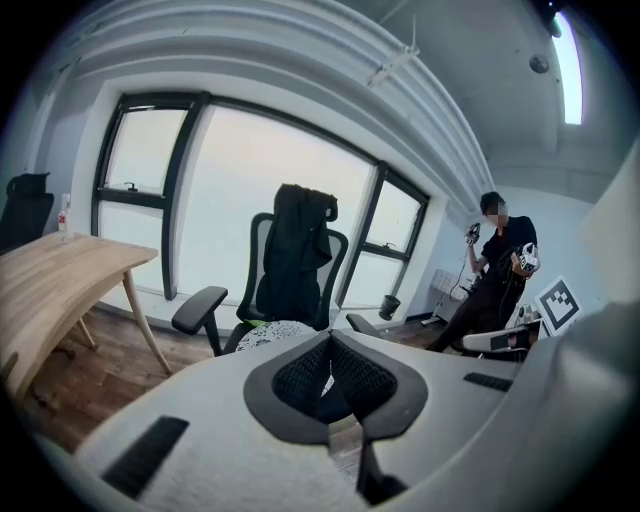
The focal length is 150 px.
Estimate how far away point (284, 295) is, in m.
0.70
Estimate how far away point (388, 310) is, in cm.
170.5
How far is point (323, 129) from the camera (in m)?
1.05
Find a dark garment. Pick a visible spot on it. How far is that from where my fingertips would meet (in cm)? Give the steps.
Where the fingertips would meet: at (334, 325), depth: about 11.0 cm
Dark garment: at (296, 248), depth: about 72.8 cm
Forward = object depth - fingertip depth = 72.8 - 11.0 = 61.8 cm
Right of the fingertips: about -14.2 cm
Down from the fingertips: about -8.9 cm
Total distance = sqrt(forward^2 + right^2 + down^2) = sqrt(61.8^2 + (-14.2)^2 + (-8.9)^2) = 64.0 cm
